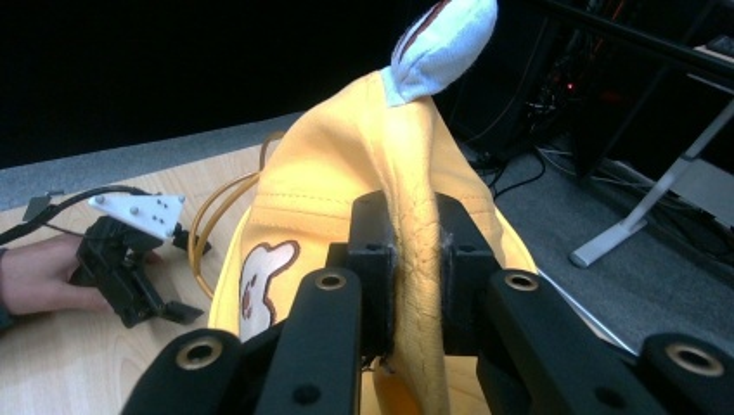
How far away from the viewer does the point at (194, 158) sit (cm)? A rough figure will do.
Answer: The point at (194, 158) sits about 146 cm away.
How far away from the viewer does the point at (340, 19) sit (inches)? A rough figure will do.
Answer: Maybe 61 in.
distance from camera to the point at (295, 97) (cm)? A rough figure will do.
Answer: Roughly 169 cm.
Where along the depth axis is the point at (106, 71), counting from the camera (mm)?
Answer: That's 1204 mm.
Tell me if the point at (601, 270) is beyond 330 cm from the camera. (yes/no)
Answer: no
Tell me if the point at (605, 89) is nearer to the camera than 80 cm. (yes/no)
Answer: no
